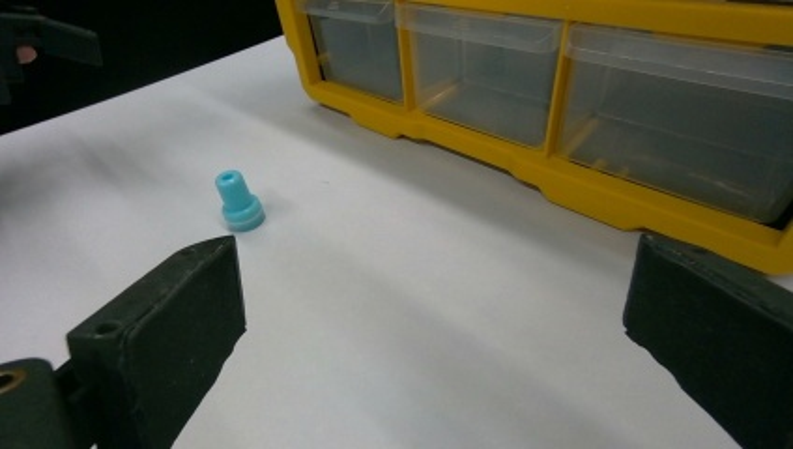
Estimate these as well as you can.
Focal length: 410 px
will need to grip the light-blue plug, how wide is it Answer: 1.9 centimeters
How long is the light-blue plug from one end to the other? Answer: 4.1 centimeters
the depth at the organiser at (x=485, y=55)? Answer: 25.2 centimeters
